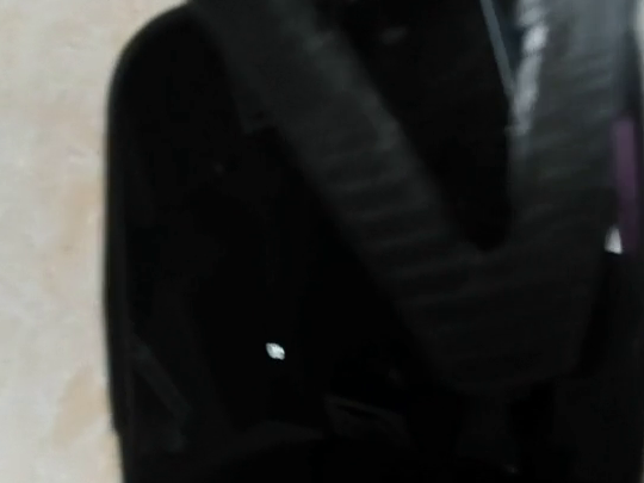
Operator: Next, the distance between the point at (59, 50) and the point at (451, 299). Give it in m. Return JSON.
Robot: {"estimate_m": 0.227}
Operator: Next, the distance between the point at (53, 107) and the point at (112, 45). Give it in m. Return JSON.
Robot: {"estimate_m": 0.038}
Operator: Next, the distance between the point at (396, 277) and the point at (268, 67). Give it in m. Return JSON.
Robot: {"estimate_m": 0.027}
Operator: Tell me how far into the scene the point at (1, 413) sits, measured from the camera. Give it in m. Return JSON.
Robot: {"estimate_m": 0.190}
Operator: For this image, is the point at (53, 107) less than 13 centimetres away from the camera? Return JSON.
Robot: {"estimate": false}
